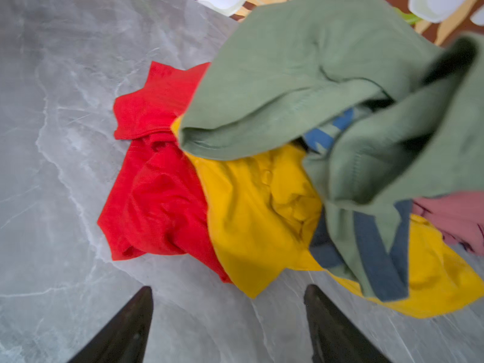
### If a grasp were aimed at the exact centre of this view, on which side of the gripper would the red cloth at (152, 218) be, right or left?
left

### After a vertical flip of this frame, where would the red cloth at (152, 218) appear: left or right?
left

